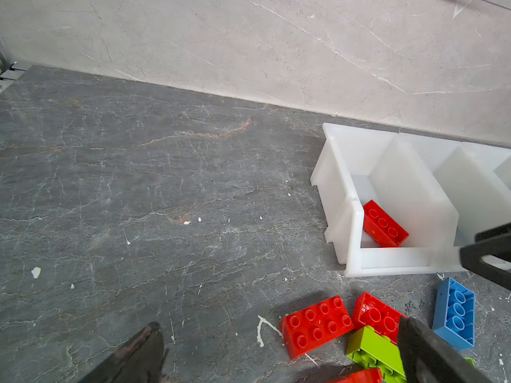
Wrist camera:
Query: If the blue two-by-four studded plastic brick @ (x=455, y=305) were pushed to the left in the image, would it end up nearer the photo's centre?
Result: yes
Query: Approaching the red two-by-four brick @ (x=321, y=323) to sweep it apart from the blue two-by-four studded plastic brick @ (x=455, y=305): come at it from the left or right, in camera terms?
Result: right
Query: Which way should I slide the crop box to centre the lime green lego @ (x=371, y=350), left or right?
Result: right
